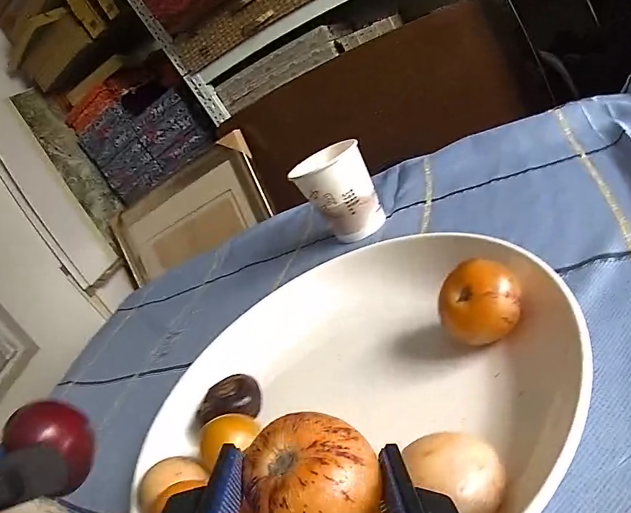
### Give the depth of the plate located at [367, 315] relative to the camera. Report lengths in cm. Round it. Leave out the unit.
30

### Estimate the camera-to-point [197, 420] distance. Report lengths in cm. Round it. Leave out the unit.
27

